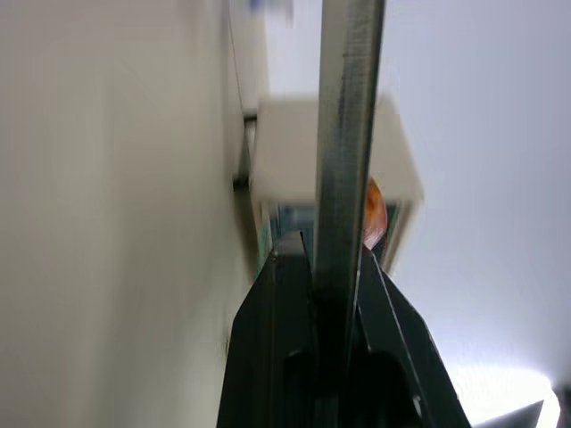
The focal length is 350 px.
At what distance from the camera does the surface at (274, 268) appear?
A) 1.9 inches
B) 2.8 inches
B) 2.8 inches
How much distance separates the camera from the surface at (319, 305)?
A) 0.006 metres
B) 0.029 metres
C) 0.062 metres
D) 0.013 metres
C) 0.062 metres
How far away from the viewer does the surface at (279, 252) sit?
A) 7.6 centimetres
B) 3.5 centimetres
A) 7.6 centimetres
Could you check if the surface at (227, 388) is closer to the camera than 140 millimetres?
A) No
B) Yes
B) Yes
